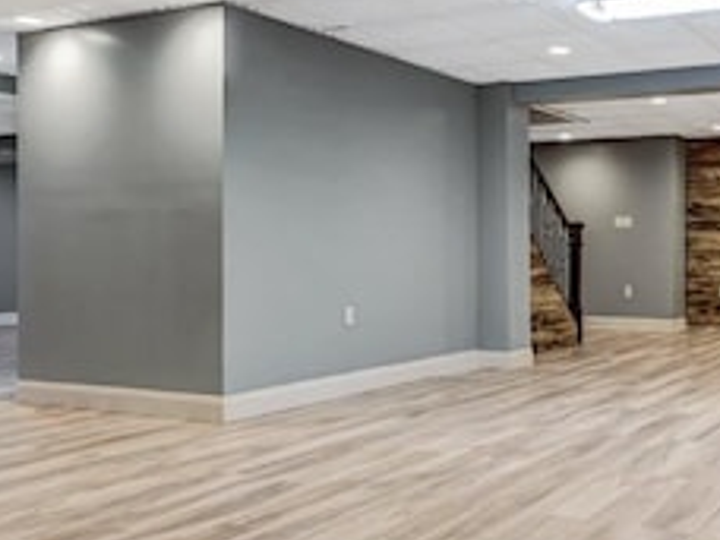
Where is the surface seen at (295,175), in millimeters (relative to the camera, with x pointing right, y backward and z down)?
(-369, -6362, -667)

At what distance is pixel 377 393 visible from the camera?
22.0 ft

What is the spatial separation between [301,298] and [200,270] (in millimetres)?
724

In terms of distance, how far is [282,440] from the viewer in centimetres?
520

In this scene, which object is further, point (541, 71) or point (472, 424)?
point (541, 71)

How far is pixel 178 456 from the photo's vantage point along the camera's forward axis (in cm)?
499

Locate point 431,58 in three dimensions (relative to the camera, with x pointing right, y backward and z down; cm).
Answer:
(62, -699, -171)

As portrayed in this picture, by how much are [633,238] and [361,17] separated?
21.5 ft

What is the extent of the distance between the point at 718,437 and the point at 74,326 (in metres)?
4.50

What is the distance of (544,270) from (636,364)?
2.53 m

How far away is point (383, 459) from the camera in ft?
14.9

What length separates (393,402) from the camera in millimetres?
6249

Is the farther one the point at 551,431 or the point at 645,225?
the point at 645,225

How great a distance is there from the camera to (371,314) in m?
6.92

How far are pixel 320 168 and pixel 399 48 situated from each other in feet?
3.72

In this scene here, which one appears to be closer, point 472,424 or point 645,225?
point 472,424

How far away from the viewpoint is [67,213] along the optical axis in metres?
6.84

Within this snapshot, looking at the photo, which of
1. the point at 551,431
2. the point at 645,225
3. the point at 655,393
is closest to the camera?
the point at 551,431

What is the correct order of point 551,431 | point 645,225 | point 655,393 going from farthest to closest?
point 645,225, point 655,393, point 551,431

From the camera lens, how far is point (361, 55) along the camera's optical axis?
683 centimetres

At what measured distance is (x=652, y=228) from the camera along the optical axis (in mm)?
11014

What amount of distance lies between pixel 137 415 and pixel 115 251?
3.67 ft

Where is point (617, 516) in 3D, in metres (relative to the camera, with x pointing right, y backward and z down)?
(1.04, -3.33, 1.00)
